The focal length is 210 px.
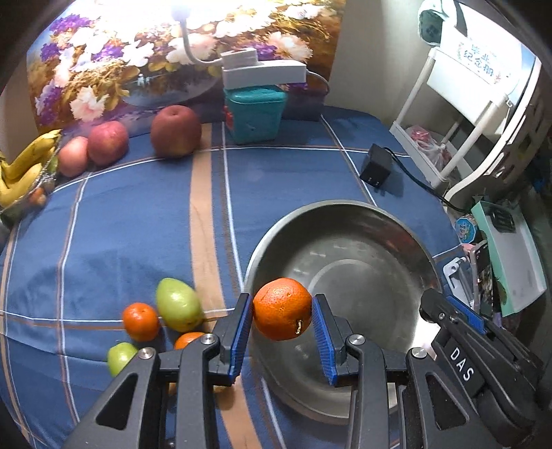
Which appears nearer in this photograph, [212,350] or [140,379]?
[140,379]

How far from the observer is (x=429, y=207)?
12.16 inches

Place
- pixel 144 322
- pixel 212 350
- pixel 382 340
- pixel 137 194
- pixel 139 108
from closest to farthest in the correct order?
1. pixel 212 350
2. pixel 144 322
3. pixel 382 340
4. pixel 137 194
5. pixel 139 108

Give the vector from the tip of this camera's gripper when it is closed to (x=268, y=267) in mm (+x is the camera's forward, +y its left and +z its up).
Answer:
(63, 10, 13)

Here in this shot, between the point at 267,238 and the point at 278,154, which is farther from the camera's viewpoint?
the point at 278,154

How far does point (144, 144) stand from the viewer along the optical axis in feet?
0.891

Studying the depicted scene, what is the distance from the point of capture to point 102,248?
186mm

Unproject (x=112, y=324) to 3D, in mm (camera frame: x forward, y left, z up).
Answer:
(156, 170, -83)

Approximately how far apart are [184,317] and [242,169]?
19.6cm

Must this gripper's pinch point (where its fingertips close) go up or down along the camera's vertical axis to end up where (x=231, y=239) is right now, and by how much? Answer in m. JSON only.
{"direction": "up", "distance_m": 0.038}

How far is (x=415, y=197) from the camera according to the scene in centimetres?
31.2

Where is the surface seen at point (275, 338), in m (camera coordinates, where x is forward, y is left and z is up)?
(0.115, 0.002, -0.056)

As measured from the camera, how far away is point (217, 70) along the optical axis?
0.241m

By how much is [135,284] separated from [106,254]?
0.059 metres

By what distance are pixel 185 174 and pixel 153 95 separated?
0.172m

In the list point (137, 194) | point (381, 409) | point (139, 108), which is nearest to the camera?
point (381, 409)

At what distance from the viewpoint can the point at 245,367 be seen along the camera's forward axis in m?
0.166

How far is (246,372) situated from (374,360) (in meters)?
0.142

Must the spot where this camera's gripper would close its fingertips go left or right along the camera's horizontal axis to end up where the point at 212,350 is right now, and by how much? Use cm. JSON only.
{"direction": "left", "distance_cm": 2.5}

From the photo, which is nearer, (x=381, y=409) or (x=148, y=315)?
(x=381, y=409)

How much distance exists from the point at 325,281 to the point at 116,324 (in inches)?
8.95

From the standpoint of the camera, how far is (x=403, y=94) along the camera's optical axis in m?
0.391

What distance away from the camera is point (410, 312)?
0.698 ft

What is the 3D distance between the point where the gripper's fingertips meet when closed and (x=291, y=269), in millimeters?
87

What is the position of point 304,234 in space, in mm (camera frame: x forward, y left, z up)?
(223, -27, 9)

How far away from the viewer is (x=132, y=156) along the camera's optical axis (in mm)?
255

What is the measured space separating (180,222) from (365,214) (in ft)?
0.698
